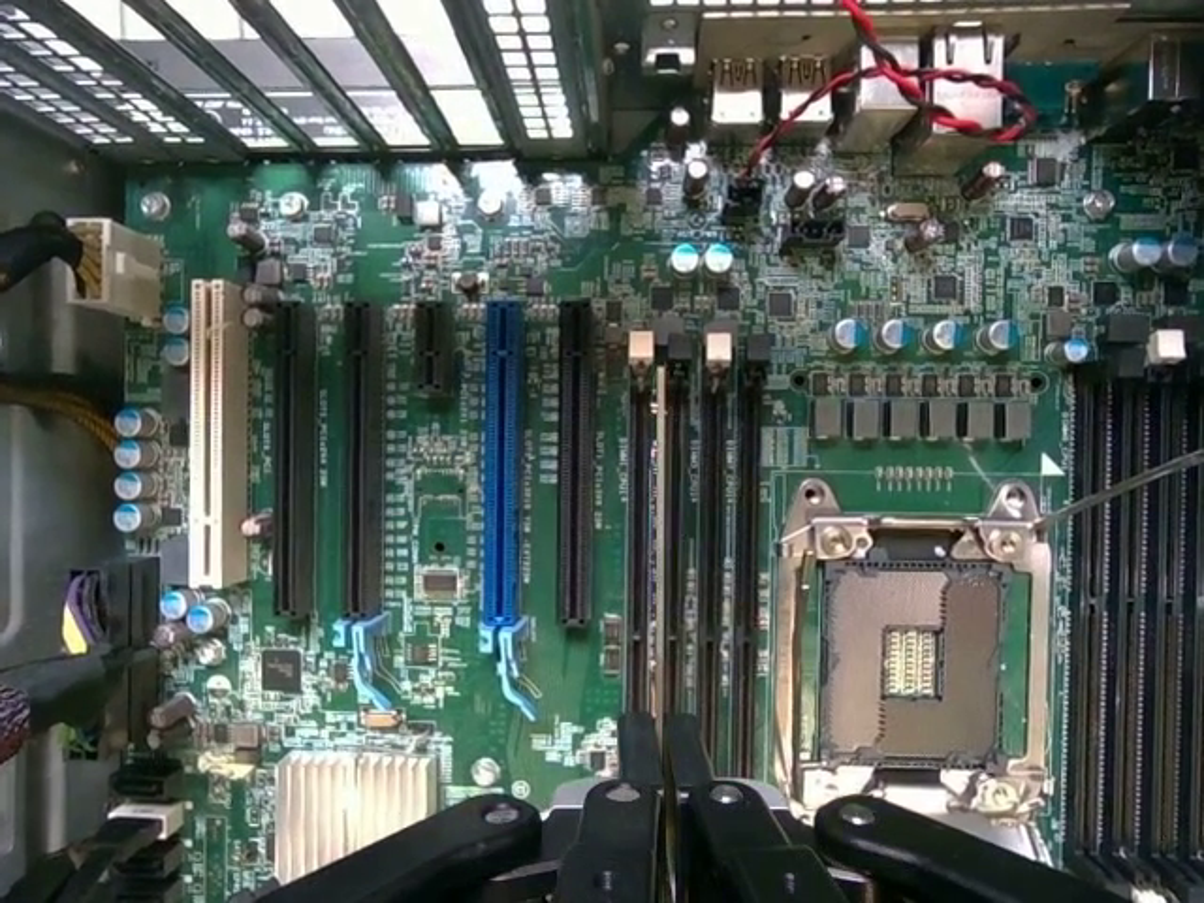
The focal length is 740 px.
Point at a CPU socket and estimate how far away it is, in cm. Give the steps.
Position in the image: (913, 648)
Edge pixels: (774, 646), (1048, 652)
Size in the image = √((1048 - 774)² + (652 - 646)²) = 274 px
Actual size ≈ 7.7 cm
Depth = focal length × actual size / size in the image = 740 × 7.7 / 274 = 20.8 cm
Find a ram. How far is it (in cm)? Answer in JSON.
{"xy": [659, 542], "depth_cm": 21.1}
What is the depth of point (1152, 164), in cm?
20.5
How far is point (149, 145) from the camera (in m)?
0.21
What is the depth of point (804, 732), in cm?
21.0
